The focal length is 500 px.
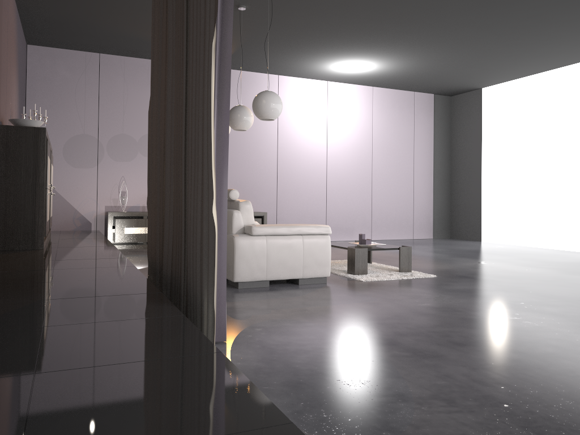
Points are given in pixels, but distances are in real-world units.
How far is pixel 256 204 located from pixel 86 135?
297cm

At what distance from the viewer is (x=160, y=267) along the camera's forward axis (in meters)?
3.34

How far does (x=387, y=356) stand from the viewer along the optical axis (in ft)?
8.03

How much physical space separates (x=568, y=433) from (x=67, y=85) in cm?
769

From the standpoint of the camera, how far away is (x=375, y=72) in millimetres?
8739

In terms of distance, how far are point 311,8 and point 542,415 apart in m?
5.07

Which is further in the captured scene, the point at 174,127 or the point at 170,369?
the point at 174,127

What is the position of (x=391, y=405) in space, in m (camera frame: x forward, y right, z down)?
(1.86, 0.38, 0.79)

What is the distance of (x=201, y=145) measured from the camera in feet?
7.85

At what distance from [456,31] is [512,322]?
4555 mm

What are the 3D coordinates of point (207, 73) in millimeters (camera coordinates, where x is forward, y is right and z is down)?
(2285, -375, -544)

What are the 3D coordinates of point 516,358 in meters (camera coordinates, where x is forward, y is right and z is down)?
(2.44, 1.10, 0.81)

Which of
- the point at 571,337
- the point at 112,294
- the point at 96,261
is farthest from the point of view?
the point at 96,261

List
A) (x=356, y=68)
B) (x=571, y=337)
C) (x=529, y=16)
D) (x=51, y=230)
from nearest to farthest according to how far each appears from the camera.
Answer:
(x=571, y=337) < (x=529, y=16) < (x=51, y=230) < (x=356, y=68)

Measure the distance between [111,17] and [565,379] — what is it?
6085mm

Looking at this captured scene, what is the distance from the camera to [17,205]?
4.34 metres

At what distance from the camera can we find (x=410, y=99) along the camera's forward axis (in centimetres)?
1017

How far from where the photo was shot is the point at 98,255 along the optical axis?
3.98 metres

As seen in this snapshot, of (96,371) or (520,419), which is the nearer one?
(96,371)

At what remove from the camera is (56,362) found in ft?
4.54

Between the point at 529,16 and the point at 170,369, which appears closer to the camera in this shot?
the point at 170,369

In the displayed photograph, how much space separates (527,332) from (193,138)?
221 centimetres

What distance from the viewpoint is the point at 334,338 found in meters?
2.75
